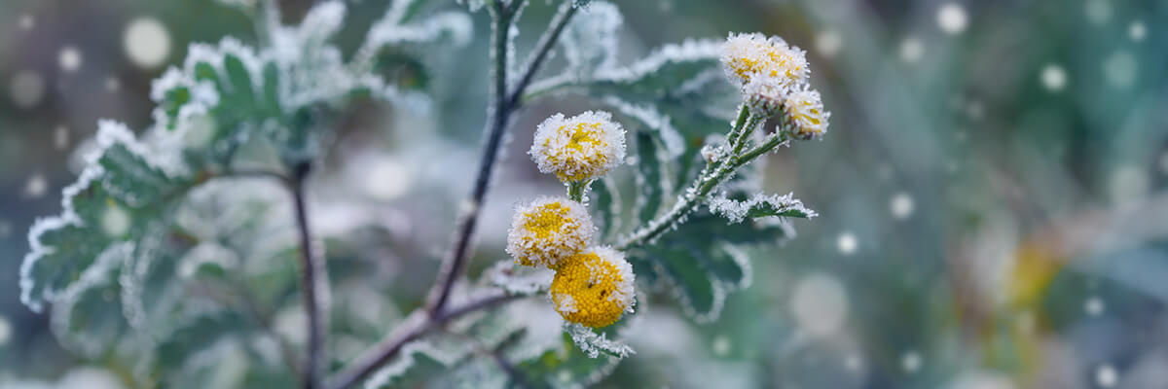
Question: How long is the flower cluster @ column 570, row 221 from one end to the other in inches? Round it. Return JSON.
Answer: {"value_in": 1}

Question: Depth reading at the plant stem @ column 706, row 184 in inches? Round it. Return JSON.
Answer: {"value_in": 5}

